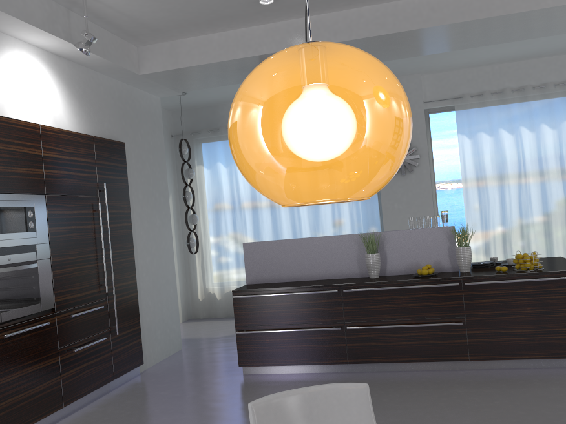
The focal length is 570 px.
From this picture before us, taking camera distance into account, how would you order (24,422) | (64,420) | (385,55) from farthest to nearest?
(385,55) → (64,420) → (24,422)

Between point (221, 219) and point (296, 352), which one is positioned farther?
point (221, 219)

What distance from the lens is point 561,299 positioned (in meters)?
4.96

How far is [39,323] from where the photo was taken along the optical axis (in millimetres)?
4607

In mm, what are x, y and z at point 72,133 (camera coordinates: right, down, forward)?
(-1939, -727, 5289)

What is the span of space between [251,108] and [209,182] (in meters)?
8.45

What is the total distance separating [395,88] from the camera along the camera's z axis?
40.1 inches

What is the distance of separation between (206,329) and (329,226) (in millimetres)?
2432

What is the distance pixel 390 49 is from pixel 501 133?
3117 mm

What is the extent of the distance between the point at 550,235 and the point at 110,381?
6.21 meters

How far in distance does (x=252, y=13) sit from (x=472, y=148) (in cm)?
432

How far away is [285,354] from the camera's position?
219 inches

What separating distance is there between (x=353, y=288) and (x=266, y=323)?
93 cm

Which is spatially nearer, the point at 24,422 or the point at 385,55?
the point at 24,422

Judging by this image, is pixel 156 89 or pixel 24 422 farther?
pixel 156 89

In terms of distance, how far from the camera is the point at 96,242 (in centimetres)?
550

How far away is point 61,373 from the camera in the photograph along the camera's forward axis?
4816 mm

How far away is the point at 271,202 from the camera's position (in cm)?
912

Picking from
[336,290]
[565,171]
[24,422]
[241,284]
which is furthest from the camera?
[241,284]

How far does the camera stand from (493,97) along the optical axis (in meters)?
8.33

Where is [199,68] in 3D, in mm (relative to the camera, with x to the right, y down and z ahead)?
(-887, -1532, 6124)

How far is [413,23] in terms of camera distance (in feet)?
17.9

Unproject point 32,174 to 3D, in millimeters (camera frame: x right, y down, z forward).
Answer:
(-2050, -307, 4696)
